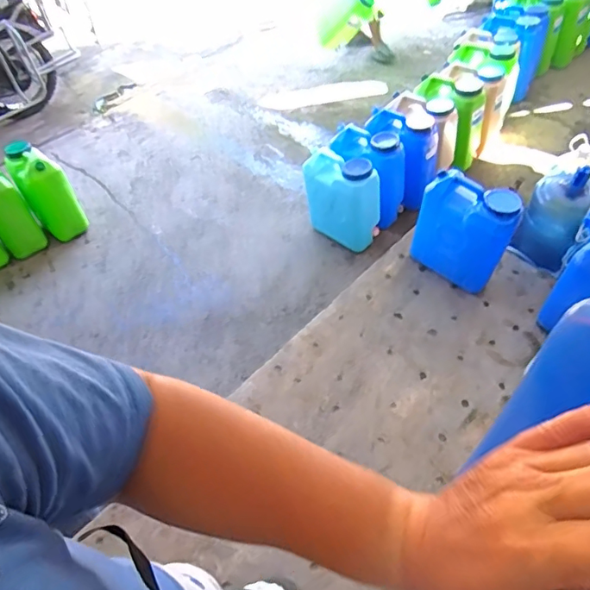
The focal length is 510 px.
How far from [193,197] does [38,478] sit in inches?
98.83

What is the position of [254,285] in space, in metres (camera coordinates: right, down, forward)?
(-0.177, -0.043, 2.186)

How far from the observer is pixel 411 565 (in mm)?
313

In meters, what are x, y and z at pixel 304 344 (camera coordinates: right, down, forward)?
(0.035, 0.177, 1.815)

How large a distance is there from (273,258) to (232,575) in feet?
4.217

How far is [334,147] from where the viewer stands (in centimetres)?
215.4

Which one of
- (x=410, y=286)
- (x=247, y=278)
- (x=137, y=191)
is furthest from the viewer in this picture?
(x=137, y=191)

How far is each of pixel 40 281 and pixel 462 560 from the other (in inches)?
95.84

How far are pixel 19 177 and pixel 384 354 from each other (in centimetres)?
181.6

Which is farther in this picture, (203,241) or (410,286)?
(203,241)

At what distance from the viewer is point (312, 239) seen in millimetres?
2356

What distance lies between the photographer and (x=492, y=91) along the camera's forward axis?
7.483ft

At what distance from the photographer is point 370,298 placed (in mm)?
1907

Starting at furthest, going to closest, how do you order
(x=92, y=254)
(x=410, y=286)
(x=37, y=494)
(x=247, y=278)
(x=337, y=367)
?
(x=92, y=254), (x=247, y=278), (x=410, y=286), (x=337, y=367), (x=37, y=494)

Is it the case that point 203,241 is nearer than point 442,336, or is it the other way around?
point 442,336

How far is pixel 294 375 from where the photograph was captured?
1.744 metres

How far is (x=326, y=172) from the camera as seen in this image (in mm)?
2094

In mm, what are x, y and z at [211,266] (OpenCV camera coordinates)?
(-379, -128, 2310)

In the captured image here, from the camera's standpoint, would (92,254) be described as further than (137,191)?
No

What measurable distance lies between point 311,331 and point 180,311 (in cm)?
62.6

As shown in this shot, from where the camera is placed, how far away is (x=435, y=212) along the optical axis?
5.912 ft

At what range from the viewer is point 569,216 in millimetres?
1984

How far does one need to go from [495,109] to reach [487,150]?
1.063 feet
